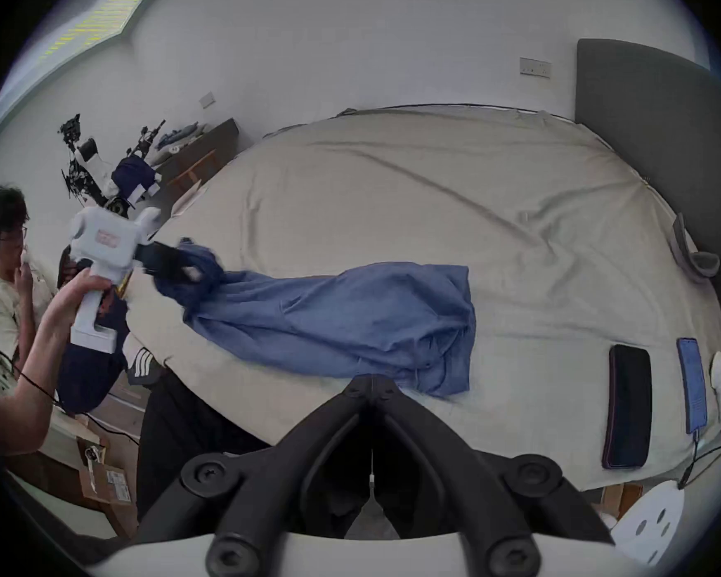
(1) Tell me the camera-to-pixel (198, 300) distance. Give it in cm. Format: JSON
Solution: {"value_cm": 32.6}
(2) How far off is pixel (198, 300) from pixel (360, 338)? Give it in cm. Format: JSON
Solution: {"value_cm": 27.8}
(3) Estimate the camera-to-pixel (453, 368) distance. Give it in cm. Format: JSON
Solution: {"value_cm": 22.0}
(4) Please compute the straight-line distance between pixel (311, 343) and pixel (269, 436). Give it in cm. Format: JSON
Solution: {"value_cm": 12.8}
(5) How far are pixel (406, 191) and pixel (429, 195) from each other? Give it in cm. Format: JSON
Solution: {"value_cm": 5.3}
